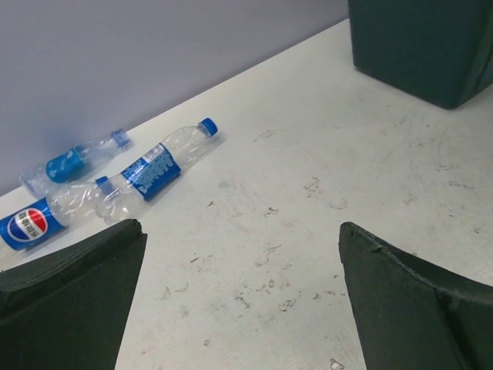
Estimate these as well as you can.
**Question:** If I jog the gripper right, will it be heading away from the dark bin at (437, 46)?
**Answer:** Nope.

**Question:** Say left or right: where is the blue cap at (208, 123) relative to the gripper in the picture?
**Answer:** Left.

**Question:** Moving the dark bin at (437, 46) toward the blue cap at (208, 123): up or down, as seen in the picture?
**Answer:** Down.

